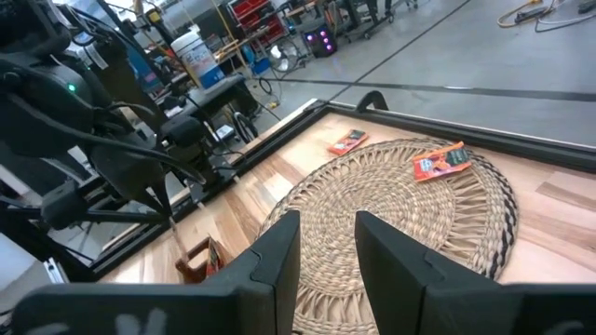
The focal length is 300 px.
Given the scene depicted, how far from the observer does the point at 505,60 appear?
2512mm

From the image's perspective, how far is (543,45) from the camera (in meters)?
2.430

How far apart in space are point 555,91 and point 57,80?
8.300 ft

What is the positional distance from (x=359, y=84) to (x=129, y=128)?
3515 mm

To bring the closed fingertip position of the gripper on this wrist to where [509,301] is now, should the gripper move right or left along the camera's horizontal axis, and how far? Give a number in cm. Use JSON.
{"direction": "right", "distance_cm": 1.6}

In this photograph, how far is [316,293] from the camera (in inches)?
14.80

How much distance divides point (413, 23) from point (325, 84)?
5.512ft

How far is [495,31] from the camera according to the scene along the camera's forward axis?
9.987 feet

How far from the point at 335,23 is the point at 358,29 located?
1.383ft

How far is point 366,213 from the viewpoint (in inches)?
4.17

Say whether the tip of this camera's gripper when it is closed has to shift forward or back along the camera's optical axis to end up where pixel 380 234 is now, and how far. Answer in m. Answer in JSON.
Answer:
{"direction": "back", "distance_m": 0.024}

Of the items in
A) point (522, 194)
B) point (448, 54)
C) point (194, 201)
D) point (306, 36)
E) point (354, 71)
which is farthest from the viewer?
point (306, 36)

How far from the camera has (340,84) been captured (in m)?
3.815

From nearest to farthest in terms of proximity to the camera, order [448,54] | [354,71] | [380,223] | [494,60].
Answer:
[380,223] → [494,60] → [448,54] → [354,71]

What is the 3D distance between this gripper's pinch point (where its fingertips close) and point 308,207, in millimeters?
419

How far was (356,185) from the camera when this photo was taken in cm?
51.1

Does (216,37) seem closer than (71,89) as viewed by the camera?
No

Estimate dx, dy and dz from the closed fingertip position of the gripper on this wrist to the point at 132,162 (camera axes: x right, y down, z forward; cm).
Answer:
(-17.2, -2.6, 18.2)

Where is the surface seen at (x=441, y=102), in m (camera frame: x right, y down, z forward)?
(1.152, -0.545, 2.448)

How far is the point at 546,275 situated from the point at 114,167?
0.414m

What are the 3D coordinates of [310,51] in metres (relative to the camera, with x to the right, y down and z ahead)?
(0.187, -2.083, 5.321)

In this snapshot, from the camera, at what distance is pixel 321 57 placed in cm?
529.7

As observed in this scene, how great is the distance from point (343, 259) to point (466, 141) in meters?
0.261

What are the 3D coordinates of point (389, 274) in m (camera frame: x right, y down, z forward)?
(0.022, 0.026, 0.075)

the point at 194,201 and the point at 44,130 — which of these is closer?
the point at 44,130

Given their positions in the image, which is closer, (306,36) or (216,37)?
(216,37)

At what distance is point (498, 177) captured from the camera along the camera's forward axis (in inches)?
15.00
